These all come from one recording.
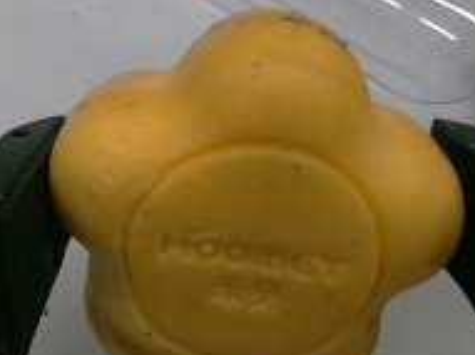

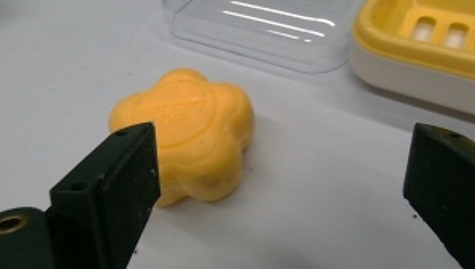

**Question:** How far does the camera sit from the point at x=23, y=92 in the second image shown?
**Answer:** 222 millimetres

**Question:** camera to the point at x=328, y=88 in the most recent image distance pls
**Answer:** 188 millimetres

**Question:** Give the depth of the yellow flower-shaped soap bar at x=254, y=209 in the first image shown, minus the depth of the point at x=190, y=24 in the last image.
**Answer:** -172 millimetres

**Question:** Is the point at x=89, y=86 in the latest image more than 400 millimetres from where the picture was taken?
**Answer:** No

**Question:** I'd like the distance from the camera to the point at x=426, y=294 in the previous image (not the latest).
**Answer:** 144 millimetres

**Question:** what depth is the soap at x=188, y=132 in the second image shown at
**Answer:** 136 millimetres

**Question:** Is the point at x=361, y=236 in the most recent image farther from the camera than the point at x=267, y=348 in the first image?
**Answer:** Yes

